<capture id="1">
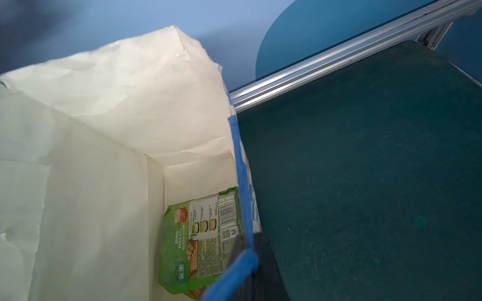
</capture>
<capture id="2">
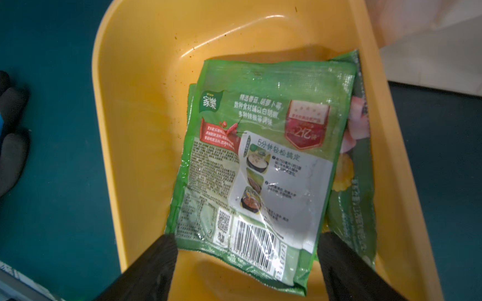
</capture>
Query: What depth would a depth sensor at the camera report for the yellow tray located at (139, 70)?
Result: About 6.1 in.
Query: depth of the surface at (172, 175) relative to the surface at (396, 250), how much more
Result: About 3.2 in.
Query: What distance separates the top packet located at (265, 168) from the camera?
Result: About 4.9 in.
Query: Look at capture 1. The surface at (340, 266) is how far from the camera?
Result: About 11.1 in.
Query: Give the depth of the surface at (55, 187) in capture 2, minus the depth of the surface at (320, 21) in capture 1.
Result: -4.1 in.
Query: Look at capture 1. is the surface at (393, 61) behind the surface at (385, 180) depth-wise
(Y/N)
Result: Y.
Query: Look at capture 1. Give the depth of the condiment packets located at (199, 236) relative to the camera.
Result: About 10.8 in.
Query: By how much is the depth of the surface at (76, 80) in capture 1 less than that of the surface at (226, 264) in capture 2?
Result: 1.2 in.
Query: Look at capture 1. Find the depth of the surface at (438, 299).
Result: About 9.6 in.
